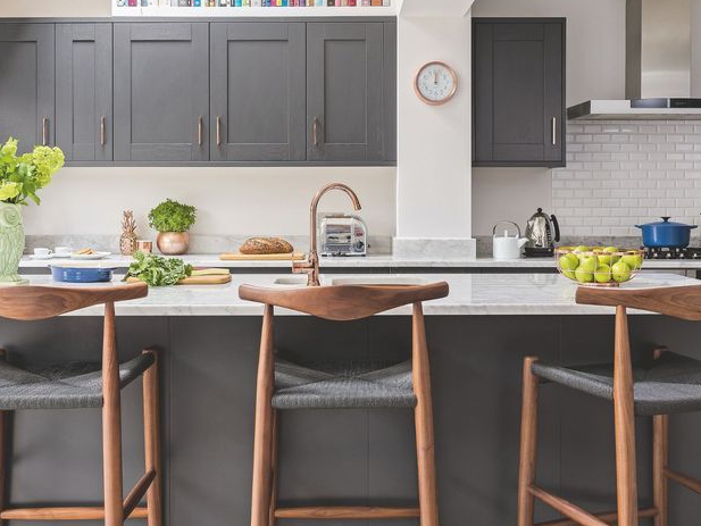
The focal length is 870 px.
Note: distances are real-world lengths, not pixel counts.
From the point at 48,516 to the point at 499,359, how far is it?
1.47 m

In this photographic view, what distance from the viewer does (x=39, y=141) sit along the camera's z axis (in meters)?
5.12

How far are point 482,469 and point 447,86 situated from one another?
9.27 ft

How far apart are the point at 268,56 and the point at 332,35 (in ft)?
1.27

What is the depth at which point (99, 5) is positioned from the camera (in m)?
5.40

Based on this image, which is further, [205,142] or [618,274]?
[205,142]

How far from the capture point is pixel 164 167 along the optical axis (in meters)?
5.32

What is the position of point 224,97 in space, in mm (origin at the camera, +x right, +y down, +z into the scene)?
(-734, -964, 5094)

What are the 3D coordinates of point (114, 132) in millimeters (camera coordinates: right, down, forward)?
(-1379, -762, 5110)

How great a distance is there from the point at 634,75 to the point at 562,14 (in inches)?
23.5

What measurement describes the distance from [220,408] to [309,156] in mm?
2607

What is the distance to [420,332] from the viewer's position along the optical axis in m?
2.27

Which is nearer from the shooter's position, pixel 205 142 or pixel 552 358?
pixel 552 358

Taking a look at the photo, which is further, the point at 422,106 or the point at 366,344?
the point at 422,106

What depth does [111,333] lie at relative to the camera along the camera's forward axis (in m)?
2.27

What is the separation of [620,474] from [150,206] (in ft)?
13.0

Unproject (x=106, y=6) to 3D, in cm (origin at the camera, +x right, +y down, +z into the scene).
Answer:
(-151, -159, 542)

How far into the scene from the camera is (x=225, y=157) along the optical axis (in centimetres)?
512

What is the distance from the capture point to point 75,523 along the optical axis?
276 cm

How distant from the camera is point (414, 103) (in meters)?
5.05

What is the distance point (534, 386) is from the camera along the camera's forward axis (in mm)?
2590
